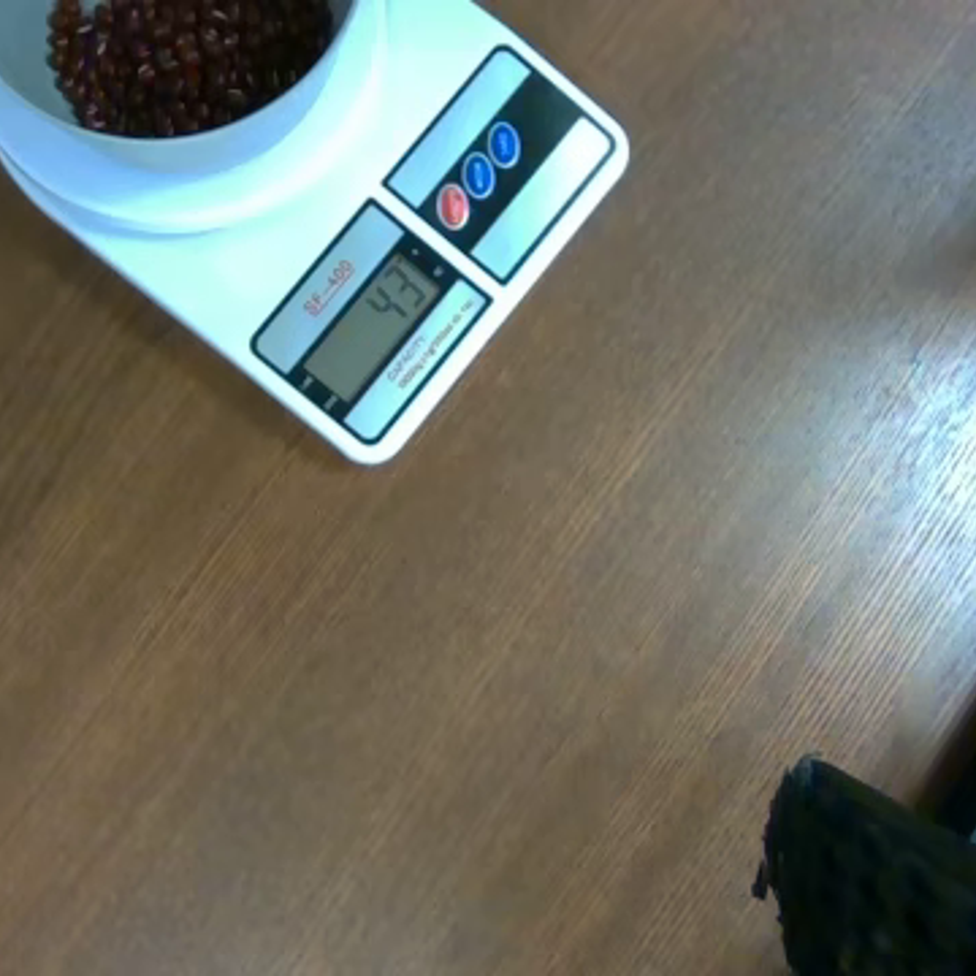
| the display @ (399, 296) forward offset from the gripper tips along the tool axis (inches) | 9.1 |
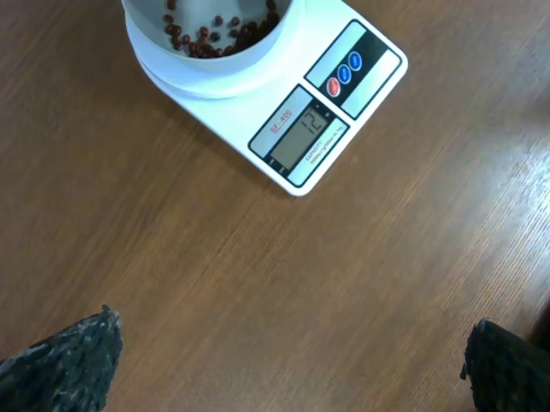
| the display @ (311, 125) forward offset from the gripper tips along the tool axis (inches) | 9.1 |
